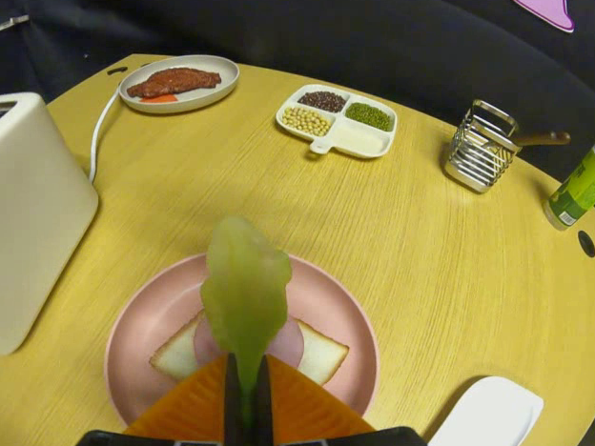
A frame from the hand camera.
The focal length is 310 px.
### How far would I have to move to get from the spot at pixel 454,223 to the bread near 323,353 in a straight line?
9.4 inches.

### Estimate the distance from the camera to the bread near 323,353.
8.2 inches.

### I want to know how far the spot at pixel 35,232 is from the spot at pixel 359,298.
11.1 inches.

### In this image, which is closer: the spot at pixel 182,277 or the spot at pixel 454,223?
The spot at pixel 182,277.

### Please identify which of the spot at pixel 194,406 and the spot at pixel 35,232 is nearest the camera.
The spot at pixel 194,406.

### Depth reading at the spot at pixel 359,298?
10.5 inches.

